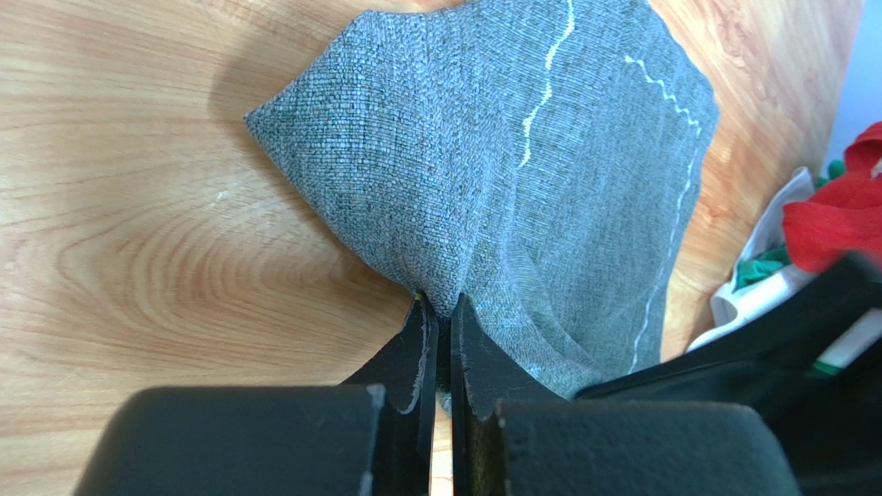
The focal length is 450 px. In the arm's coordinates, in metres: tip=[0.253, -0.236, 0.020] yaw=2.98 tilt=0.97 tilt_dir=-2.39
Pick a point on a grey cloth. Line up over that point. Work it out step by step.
Grey cloth: pixel (488, 133)
Going straight down, the gripper lands at: (420, 301)
Gap right in the image ≈ 0.018 m
Gap up in the image ≈ 0.059 m
Image right, in the arm's axes = (cos(yaw), sin(yaw)) = (cos(2.98), sin(2.98)) = (-0.987, 0.161)
Image up, in the arm's axes = (-sin(yaw), cos(yaw)) = (-0.161, -0.987)
Move = gap right × image right + gap up × image up = 0.018 × (-0.987, 0.161) + 0.059 × (-0.161, -0.987) = (-0.027, -0.055) m
New position = tip + move = (0.253, -0.236) + (-0.027, -0.055) = (0.226, -0.291) m
Length of the move = √((-0.027)² + (-0.055)²) = 0.061 m
Lined up before moving (within 0.02 m)? 0.061 ≥ 0.02, so no
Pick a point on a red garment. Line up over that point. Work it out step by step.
Red garment: pixel (831, 222)
Going straight down, the gripper lands at: (420, 301)
Gap right in the image ≈ 0.392 m
Gap up in the image ≈ 0.011 m
Image right, in the arm's axes = (cos(yaw), sin(yaw)) = (cos(2.98), sin(2.98)) = (-0.987, 0.161)
Image up, in the arm's axes = (-sin(yaw), cos(yaw)) = (-0.161, -0.987)
Move = gap right × image right + gap up × image up = 0.392 × (-0.987, 0.161) + 0.011 × (-0.161, -0.987) = (-0.389, 0.052) m
New position = tip + move = (0.253, -0.236) + (-0.389, 0.052) = (-0.136, -0.184) m
Length of the move = √((-0.389)² + 0.052²) = 0.392 m
Lined up before moving (within 0.02 m)? 0.392 ≥ 0.02, so no
